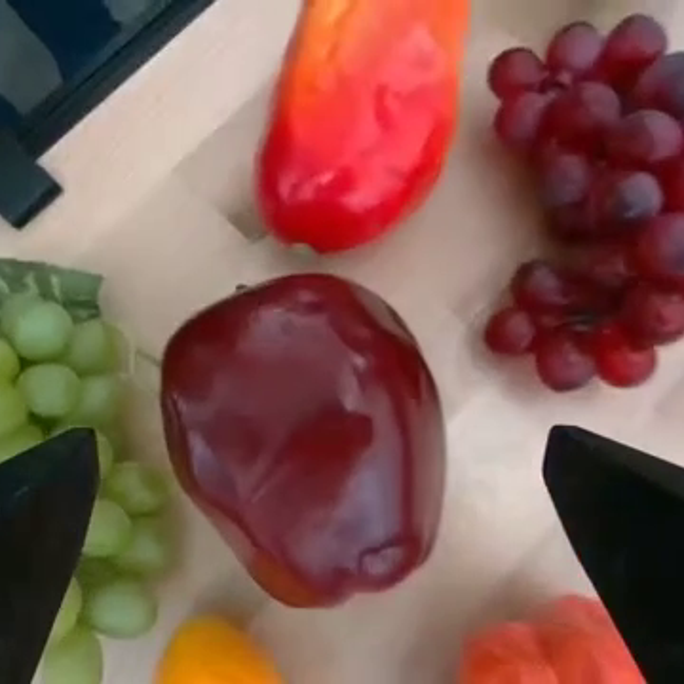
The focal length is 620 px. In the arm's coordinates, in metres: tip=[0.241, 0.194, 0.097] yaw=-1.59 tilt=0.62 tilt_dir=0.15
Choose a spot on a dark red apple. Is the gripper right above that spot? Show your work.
Dark red apple: at (304, 436)
Spot straight below the gripper: (324, 465)
Gap right in the picture ≈ -0.005 m
Gap up in the picture ≈ 0.008 m
Picture right, in the arm's axes = (cos(yaw), sin(yaw)) = (cos(-1.59), sin(-1.59)) = (-0.019, -1.000)
Picture up, in the arm's axes = (-sin(yaw), cos(yaw)) = (1.000, -0.019)
Move = gap right · picture right + gap up · picture up = -0.005 · (-0.019, -1.000) + 0.008 · (1.000, -0.019) = (0.008, 0.005) m
Goal = tip + move = (0.241, 0.194) + (0.008, 0.005) = (0.249, 0.199) m
Length of the move = √(0.008² + 0.005²) = 0.009 m
Lined up (within 0.02 m)? 0.009 < 0.02, so yes
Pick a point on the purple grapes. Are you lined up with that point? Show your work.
Purple grapes: at (620, 181)
Spot straight below the gripper: (324, 465)
Gap right in the picture ≈ 0.085 m
Gap up in the picture ≈ 0.081 m
Picture right, in the arm's axes = (cos(yaw), sin(yaw)) = (cos(-1.59), sin(-1.59)) = (-0.019, -1.000)
Picture up, in the arm's axes = (-sin(yaw), cos(yaw)) = (1.000, -0.019)
Move = gap right · picture right + gap up · picture up = 0.085 · (-0.019, -1.000) + 0.081 · (1.000, -0.019) = (0.079, -0.087) m
Goal = tip + move = (0.241, 0.194) + (0.079, -0.087) = (0.320, 0.107) m
Length of the move = √(0.079² + (-0.087)²) = 0.118 m
Lined up (within 0.02 m)? 0.118 ≥ 0.02, so no
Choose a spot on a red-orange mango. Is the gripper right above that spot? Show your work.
Red-orange mango: at (360, 105)
Spot straight below the gripper: (324, 465)
Gap right in the picture ≈ 0.012 m
Gap up in the picture ≈ 0.106 m
Picture right, in the arm's axes = (cos(yaw), sin(yaw)) = (cos(-1.59), sin(-1.59)) = (-0.019, -1.000)
Picture up, in the arm's axes = (-sin(yaw), cos(yaw)) = (1.000, -0.019)
Move = gap right · picture right + gap up · picture up = 0.012 · (-0.019, -1.000) + 0.106 · (1.000, -0.019) = (0.106, -0.014) m
Goal = tip + move = (0.241, 0.194) + (0.106, -0.014) = (0.347, 0.180) m
Length of the move = √(0.106² + (-0.014)²) = 0.107 m
Lined up (within 0.02 m)? 0.107 ≥ 0.02, so no
